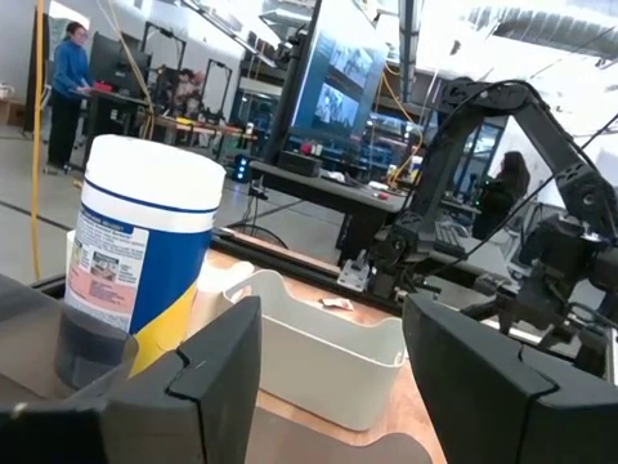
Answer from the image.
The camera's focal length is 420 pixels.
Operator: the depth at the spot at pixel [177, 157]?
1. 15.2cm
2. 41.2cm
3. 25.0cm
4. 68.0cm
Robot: 3
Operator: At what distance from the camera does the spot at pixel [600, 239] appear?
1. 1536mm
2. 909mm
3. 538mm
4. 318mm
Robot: 3
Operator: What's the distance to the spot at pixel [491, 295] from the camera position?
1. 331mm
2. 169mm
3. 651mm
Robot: 3
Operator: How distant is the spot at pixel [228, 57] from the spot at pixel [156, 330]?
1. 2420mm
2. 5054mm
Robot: 2
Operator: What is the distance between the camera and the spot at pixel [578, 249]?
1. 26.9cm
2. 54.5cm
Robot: 2
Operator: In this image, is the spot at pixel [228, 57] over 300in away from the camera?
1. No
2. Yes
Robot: 1
